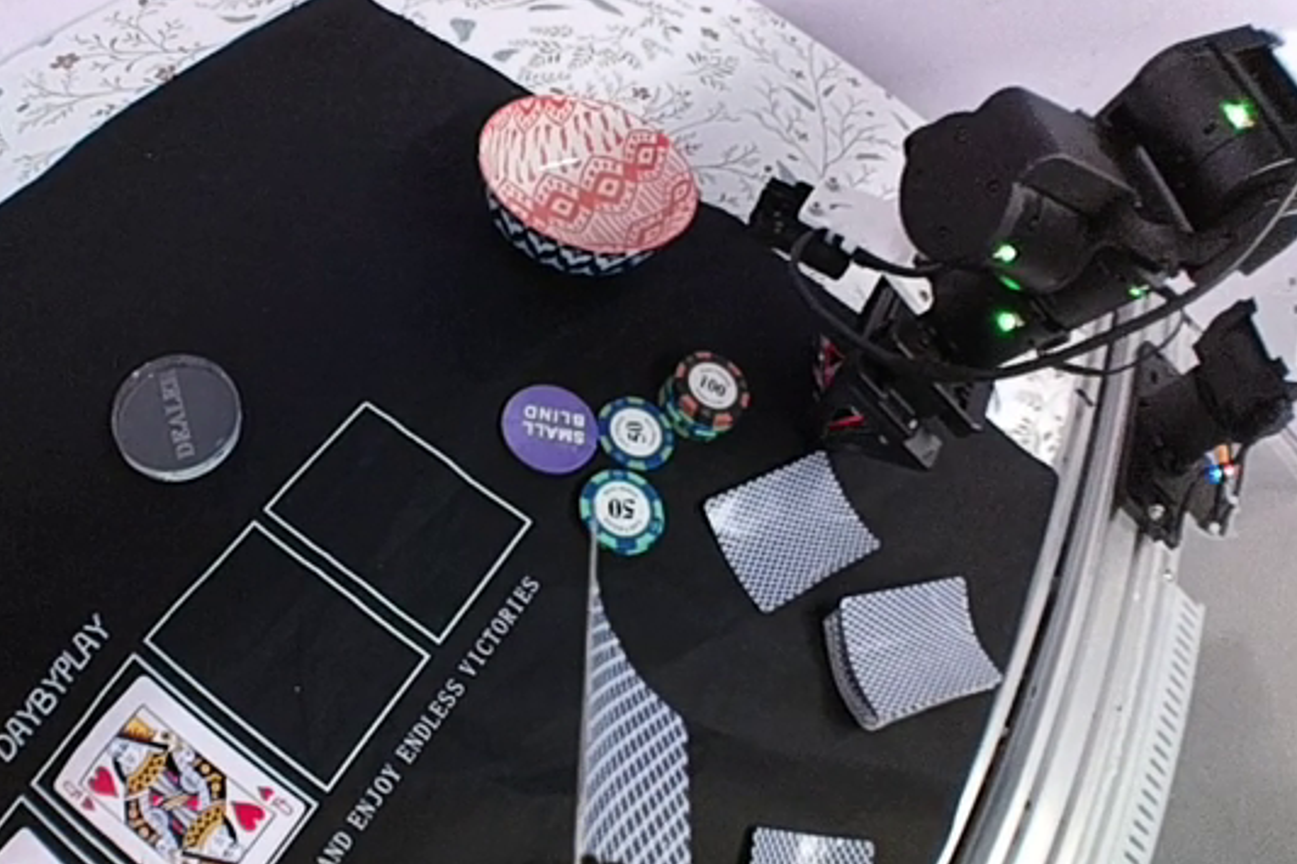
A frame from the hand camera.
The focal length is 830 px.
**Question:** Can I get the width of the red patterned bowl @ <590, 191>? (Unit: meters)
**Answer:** The red patterned bowl @ <590, 191>: about 0.111 m.

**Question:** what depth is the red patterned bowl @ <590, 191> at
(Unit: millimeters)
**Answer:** Somewhere near 458 mm.

